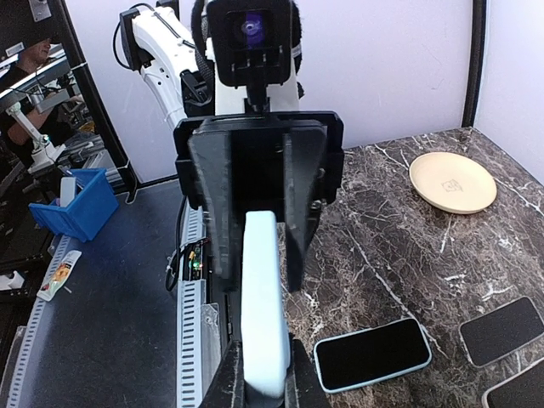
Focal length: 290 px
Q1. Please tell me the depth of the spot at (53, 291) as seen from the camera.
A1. 49.4 centimeters

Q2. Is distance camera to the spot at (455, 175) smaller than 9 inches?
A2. No

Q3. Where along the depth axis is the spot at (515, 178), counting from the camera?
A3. 51.2 centimeters

